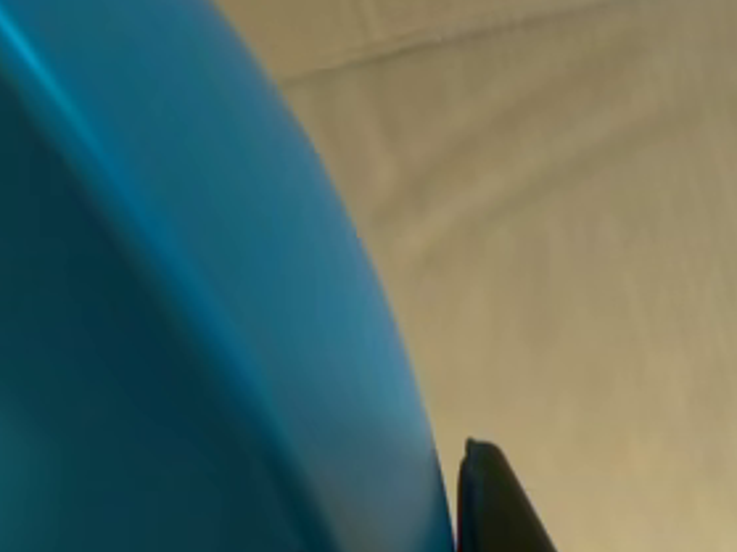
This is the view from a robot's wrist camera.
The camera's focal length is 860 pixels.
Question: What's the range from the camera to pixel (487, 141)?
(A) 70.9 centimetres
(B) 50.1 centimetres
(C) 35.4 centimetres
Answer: (C) 35.4 centimetres

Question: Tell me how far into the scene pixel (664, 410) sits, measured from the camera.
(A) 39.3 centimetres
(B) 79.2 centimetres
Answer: (A) 39.3 centimetres

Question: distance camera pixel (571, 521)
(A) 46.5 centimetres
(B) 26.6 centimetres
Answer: (A) 46.5 centimetres

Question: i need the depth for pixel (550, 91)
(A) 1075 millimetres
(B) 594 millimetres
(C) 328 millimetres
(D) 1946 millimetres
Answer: (C) 328 millimetres

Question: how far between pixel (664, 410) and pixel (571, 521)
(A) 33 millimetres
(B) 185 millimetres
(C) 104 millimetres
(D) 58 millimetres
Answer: (C) 104 millimetres

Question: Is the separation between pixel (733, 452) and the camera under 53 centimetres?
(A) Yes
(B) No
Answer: (A) Yes

